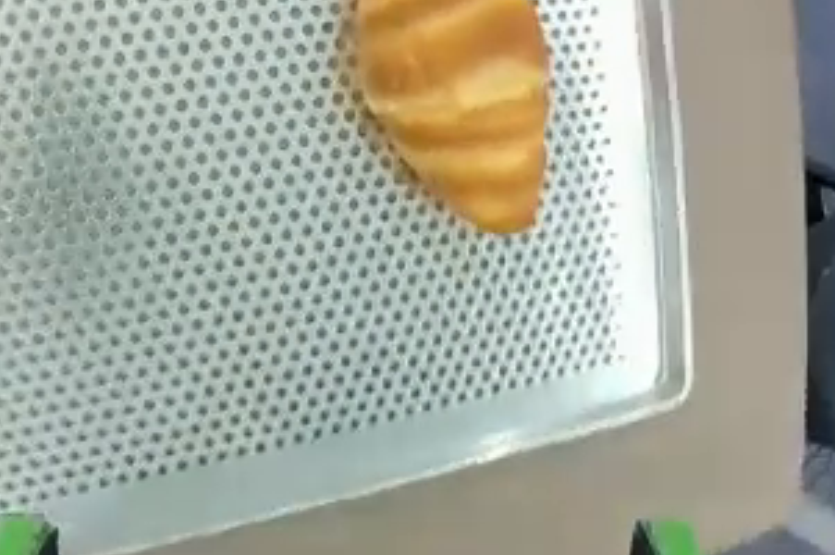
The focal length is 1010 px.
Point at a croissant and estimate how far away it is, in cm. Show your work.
Position in the image: (445, 43)
Opposite edges: (352, 88), (539, 18)
Size in pixels = sqrt((539 - 352)^2 + (88 - 18)^2) = 200 px
Real size ≈ 7.4 cm
Distance = focal length * real size / size in pixels = 1010 * 7.4 / 200 = 37.4 cm
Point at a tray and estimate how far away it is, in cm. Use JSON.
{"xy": [15, 178], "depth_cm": 35.7}
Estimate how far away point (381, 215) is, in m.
0.403
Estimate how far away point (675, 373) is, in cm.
44.7
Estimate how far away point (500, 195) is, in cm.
37.5
